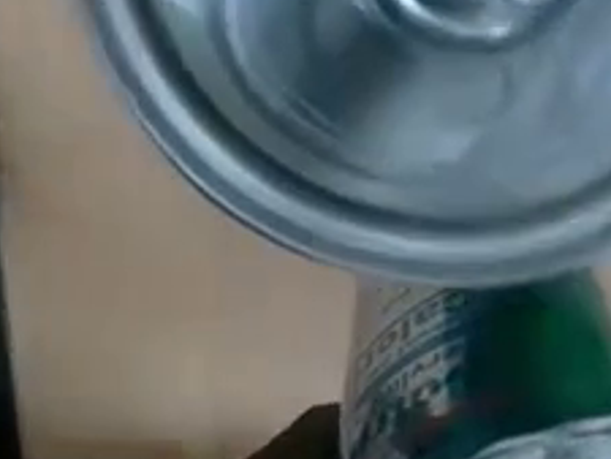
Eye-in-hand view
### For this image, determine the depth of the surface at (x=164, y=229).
Approx. 203 mm.

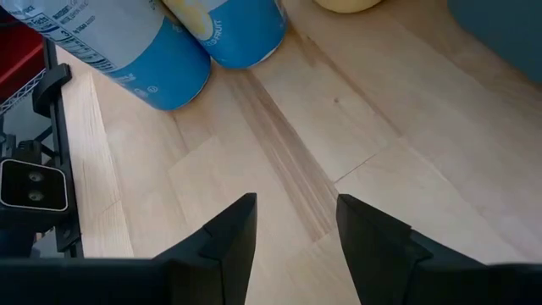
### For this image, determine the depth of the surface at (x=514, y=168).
Approx. 125 mm.

